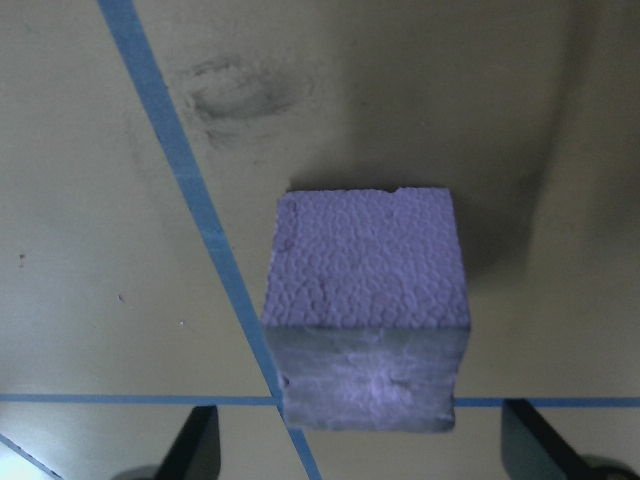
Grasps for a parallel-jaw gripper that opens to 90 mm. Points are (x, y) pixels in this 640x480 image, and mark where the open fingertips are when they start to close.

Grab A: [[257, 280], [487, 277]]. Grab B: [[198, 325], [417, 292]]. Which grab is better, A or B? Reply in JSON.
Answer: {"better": "A", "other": "finger_hits_object"}

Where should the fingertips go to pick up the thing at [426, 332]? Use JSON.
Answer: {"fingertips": [[256, 320], [487, 317]]}

